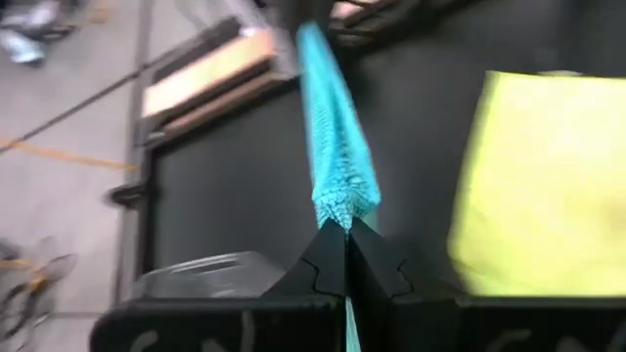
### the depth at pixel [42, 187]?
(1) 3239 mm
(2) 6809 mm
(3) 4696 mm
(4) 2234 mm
4

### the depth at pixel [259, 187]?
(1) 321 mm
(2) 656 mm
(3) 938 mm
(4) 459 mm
4

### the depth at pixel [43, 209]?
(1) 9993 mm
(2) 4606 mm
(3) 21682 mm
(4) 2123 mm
4

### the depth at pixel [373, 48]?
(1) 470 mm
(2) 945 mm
1

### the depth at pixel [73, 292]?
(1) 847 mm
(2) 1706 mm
2

